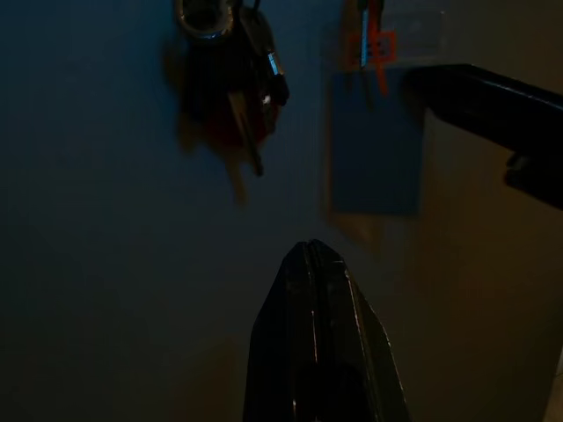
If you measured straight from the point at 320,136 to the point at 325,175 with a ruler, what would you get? 2.2 cm
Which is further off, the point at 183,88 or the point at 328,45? The point at 328,45
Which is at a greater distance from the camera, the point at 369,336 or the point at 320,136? The point at 320,136
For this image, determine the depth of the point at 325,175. 19.8 cm
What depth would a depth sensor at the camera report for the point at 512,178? 17.6 cm
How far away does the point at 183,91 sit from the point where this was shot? 15.5 cm
